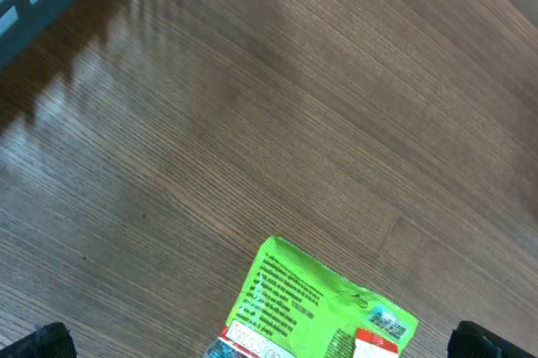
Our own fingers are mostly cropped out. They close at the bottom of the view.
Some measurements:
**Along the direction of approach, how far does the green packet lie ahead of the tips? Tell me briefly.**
It's 12.8 centimeters.

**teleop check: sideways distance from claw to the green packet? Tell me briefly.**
For the green packet: 2.7 centimeters right.

